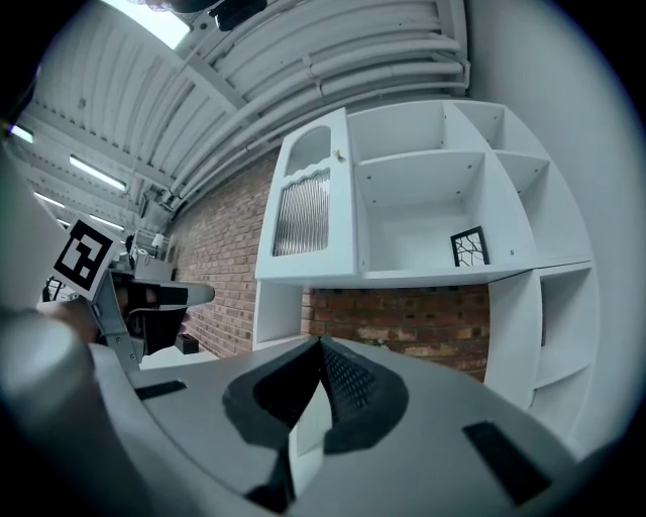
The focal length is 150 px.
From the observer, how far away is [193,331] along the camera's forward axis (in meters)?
1.04

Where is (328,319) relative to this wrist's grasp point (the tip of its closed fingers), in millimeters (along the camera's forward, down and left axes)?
(503, 199, -32)

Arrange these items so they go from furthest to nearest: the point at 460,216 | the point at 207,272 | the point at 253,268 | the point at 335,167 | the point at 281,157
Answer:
the point at 207,272, the point at 253,268, the point at 281,157, the point at 460,216, the point at 335,167

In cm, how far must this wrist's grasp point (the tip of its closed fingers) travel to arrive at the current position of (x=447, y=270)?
27.3

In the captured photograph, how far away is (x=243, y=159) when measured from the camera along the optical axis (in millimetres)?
1356

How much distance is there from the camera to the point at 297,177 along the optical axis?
432 millimetres

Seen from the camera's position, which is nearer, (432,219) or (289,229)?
(289,229)

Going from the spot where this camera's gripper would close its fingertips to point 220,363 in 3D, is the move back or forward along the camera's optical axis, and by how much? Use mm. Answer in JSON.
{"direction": "back", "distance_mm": 46}

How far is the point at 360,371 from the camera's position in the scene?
0.07 m

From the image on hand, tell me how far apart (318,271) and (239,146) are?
5.237 feet

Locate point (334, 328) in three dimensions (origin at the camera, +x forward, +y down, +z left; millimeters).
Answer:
(589, 284, -49)

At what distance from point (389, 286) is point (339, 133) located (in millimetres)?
507

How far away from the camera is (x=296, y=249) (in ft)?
1.22

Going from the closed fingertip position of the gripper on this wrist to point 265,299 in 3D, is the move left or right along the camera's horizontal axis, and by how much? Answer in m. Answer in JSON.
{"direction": "left", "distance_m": 0.162}

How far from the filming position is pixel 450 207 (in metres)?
0.45

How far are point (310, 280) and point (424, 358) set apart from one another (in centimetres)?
49.5

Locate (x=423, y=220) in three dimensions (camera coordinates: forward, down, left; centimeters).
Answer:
(49.0, -14.1, -36.9)

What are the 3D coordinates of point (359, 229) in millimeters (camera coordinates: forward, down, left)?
(345, -69, -87)

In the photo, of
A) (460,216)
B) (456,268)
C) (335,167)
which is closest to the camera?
(456,268)

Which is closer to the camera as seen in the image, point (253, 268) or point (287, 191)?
point (287, 191)

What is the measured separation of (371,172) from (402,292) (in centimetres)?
42.3

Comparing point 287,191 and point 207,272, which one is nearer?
point 287,191

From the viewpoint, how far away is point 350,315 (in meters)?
0.58

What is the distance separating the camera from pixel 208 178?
1408 mm

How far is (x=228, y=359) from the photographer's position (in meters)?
0.07

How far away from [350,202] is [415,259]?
1.061 feet

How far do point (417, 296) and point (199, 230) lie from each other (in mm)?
2043
